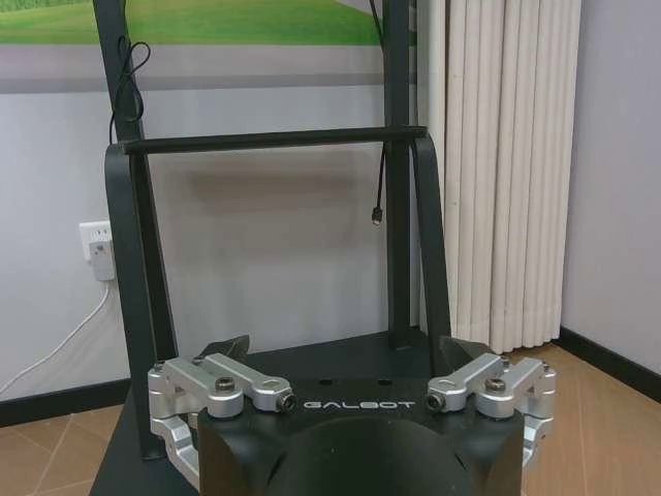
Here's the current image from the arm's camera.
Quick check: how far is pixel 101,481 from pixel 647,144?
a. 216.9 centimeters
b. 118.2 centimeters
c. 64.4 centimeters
b.
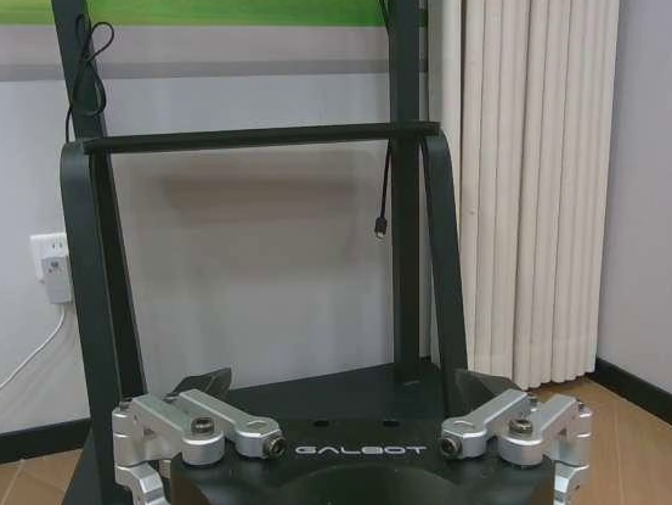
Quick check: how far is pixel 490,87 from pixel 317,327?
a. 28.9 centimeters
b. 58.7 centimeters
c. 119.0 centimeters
b.
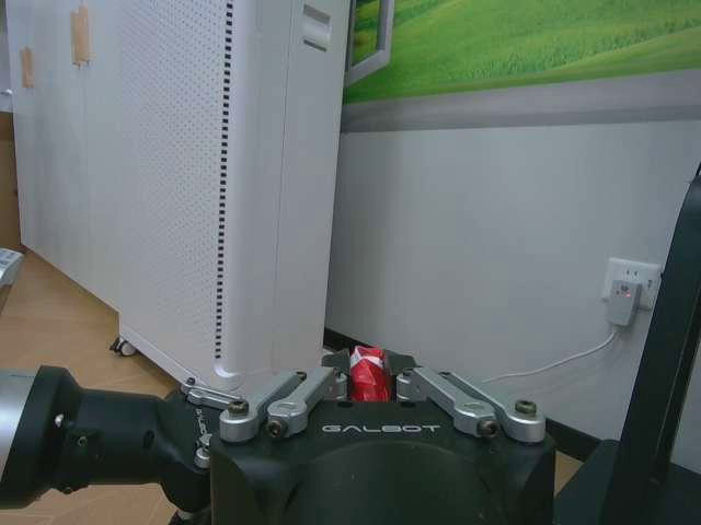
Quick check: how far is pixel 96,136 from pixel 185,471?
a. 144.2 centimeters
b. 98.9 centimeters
a.
